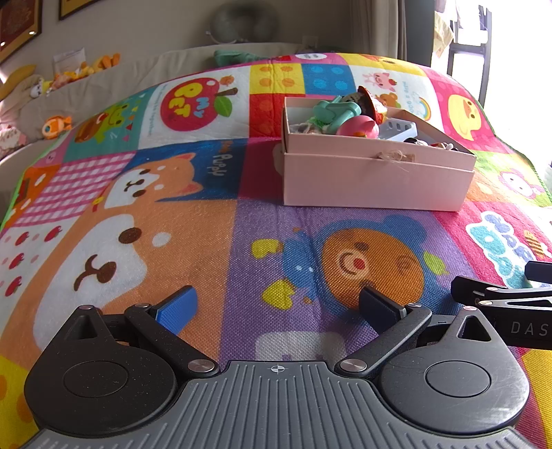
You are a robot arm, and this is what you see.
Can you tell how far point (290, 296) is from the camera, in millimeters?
157

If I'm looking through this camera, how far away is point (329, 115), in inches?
11

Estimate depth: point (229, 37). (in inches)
37

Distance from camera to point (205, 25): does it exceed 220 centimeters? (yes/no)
no

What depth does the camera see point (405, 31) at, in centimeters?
67

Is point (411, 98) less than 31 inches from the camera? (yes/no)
yes

